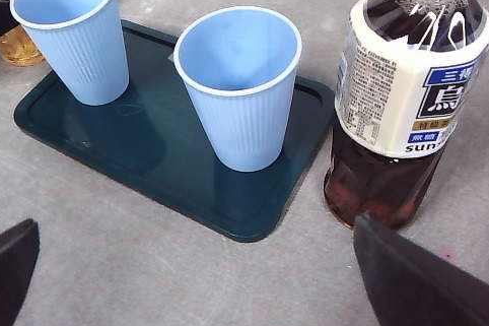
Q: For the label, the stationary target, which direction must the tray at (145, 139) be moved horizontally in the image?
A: Right
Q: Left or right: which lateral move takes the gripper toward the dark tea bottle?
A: Right
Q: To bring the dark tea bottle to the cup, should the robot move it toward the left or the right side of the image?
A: Left
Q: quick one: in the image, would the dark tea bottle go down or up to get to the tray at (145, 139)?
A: Down
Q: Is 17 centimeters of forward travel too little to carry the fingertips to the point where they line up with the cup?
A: Yes
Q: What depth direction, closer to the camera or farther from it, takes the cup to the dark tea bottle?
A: Closer
